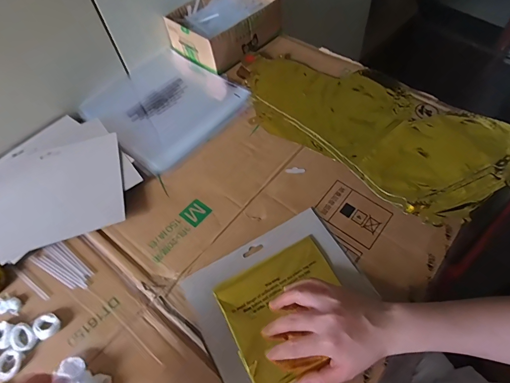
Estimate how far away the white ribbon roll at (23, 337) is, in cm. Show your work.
Edges: (23, 322), (23, 351)
Actual span: about 3.2 cm
Apparent span = 351 - 322 = 29 px
Focal length: about 340 px
Distance from the camera = focal length * actual span / apparent span = 340 * 3.2 / 29 = 37.5 cm
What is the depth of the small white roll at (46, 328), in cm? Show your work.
Edges: (34, 333), (58, 318)
Actual span: about 3.2 cm
Apparent span = sqrt((58 - 34)^2 + (333 - 318)^2) = 28 px
Distance from the camera = focal length * actual span / apparent span = 340 * 3.2 / 28 = 38.9 cm
